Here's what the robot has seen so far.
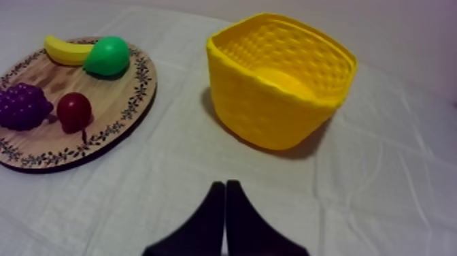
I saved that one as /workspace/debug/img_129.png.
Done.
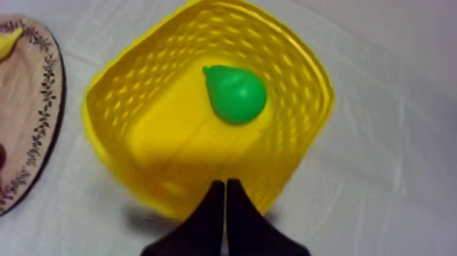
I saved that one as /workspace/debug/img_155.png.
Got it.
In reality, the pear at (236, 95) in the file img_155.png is 6 cm wide.
